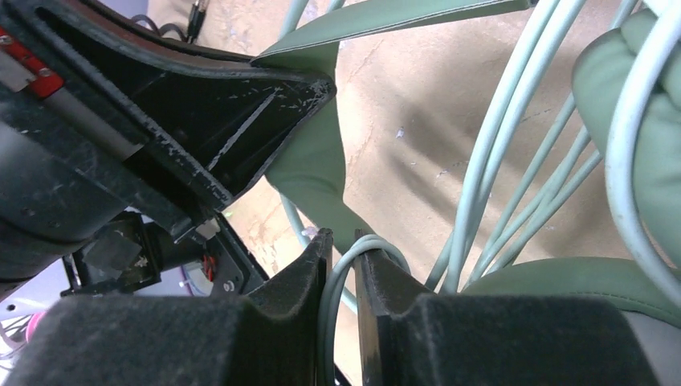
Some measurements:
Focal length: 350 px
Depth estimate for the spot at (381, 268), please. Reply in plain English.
Seen from the camera, the spot at (381, 268) lies at a depth of 9.7 centimetres.
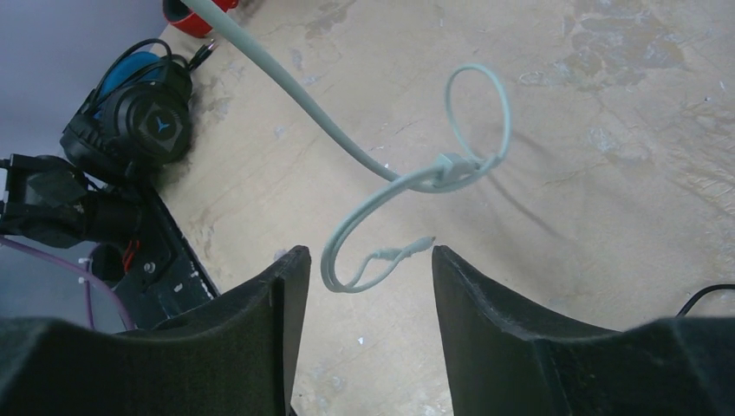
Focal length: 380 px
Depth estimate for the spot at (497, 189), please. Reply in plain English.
Seen from the camera, the spot at (497, 189) lies at a depth of 31.8 centimetres.
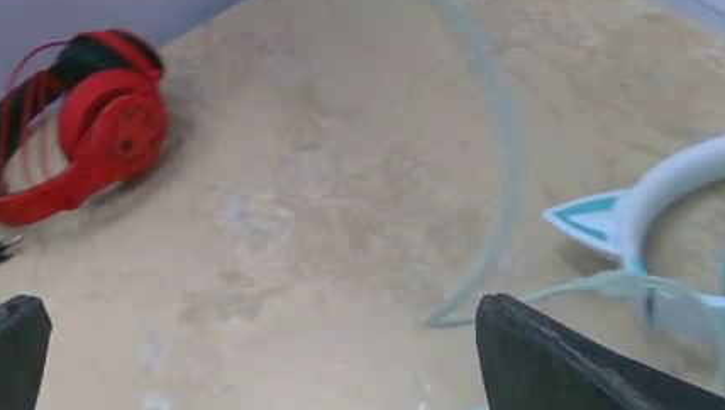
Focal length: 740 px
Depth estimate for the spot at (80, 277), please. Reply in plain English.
Seen from the camera, the spot at (80, 277) lies at a depth of 51.0 centimetres.
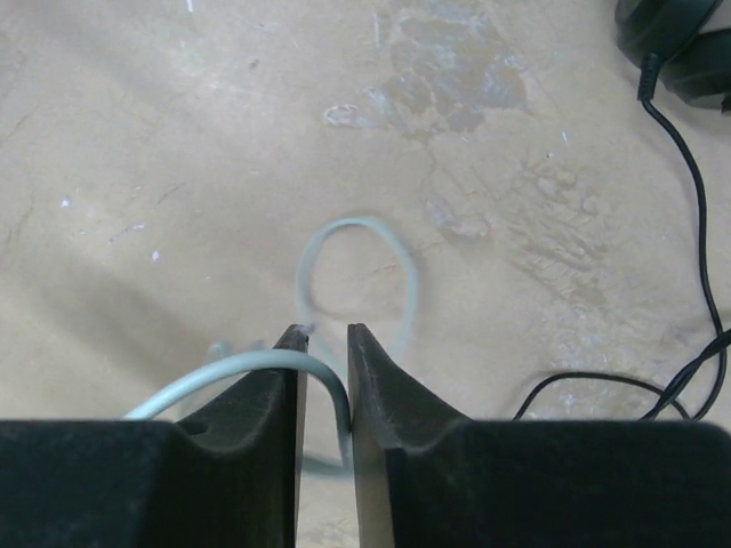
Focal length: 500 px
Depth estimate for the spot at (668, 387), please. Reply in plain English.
Seen from the camera, the spot at (668, 387) lies at a depth of 30.9 centimetres.
